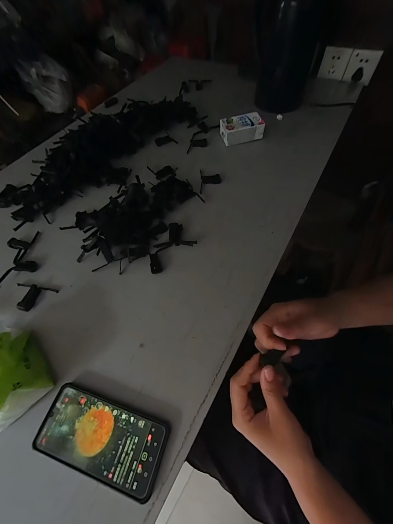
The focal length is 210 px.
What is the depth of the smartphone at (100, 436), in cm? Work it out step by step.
Edge pixels: (47, 411), (159, 468)
Real size across the line of sight ~ 16.8 cm
Apparent size = sqrt((159 - 47)**2 + (468 - 411)**2) = 126 px
Distance = focal length * real size / apparent size = 210 * 16.8 / 126 = 28.0 cm
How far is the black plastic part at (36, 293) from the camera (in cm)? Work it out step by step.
Edge pixels: (16, 307), (58, 290)
Real size across the line of sight ~ 8.3 cm
Apparent size = sqrt((58 - 16)**2 + (307 - 290)**2) = 45 px
Distance = focal length * real size / apparent size = 210 * 8.3 / 45 = 38.7 cm
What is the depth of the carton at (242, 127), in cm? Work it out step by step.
Edge pixels: (220, 133), (265, 124)
Real size across the line of sight ~ 12.6 cm
Apparent size = sqrt((265 - 220)**2 + (133 - 124)**2) = 46 px
Distance = focal length * real size / apparent size = 210 * 12.6 / 46 = 57.5 cm
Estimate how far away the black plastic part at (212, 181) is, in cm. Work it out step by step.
Edge pixels: (200, 169), (200, 193)
Real size across the line of sight ~ 5.9 cm
Apparent size = 193 - 169 = 24 px
Distance = focal length * real size / apparent size = 210 * 5.9 / 24 = 51.6 cm
